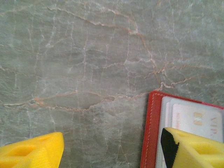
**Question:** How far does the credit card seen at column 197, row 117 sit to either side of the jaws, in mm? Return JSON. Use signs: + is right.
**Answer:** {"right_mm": 84}

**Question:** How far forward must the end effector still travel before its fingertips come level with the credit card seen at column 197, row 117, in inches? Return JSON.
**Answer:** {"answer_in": 1.5}

